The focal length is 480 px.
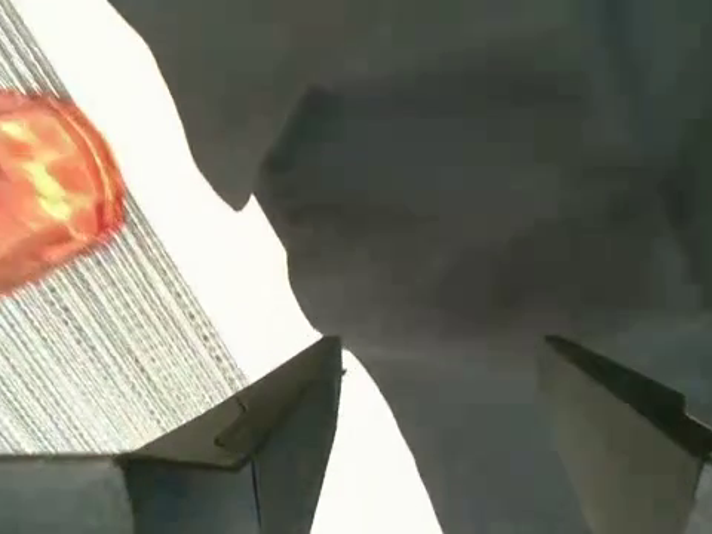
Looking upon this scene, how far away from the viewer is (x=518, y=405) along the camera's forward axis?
0.163m

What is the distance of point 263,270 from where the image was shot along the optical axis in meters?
0.181

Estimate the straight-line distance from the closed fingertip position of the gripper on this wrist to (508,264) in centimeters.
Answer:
5.2

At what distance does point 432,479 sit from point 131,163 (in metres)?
0.168

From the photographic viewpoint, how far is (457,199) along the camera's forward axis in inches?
5.69

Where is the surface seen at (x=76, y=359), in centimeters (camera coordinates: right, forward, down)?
(-13.4, 24.1, 4.5)

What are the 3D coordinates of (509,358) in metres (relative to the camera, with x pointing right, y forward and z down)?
(0.052, 0.157, 0.031)

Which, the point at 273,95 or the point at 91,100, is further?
the point at 91,100

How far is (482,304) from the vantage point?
0.154 m

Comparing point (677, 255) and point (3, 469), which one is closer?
point (3, 469)

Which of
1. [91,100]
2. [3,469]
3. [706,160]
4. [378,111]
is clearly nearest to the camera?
[3,469]

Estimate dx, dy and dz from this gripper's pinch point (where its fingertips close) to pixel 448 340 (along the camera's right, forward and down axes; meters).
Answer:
(0.013, 0.056, 0.006)

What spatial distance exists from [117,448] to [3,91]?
0.174 meters

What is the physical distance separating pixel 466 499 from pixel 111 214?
0.581 feet

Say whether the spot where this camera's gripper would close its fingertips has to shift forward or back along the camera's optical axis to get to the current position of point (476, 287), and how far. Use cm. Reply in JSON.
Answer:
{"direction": "forward", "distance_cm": 4.5}

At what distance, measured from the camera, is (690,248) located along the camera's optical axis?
12.5 cm

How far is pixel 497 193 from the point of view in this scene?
5.49 inches

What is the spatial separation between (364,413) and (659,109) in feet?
0.467

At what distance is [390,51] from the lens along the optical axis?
136mm

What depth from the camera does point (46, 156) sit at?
0.543 ft

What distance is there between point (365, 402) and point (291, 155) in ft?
0.317

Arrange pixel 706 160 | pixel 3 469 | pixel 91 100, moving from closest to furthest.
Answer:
pixel 3 469
pixel 706 160
pixel 91 100

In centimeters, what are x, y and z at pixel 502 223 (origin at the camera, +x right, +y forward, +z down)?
(4.4, 14.2, -1.3)

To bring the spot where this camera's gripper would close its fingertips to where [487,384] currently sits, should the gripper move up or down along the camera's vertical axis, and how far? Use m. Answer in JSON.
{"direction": "down", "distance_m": 0.022}

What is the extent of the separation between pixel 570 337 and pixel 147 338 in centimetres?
17.4

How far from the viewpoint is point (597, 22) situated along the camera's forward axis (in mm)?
115

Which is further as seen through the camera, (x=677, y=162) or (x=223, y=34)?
(x=223, y=34)
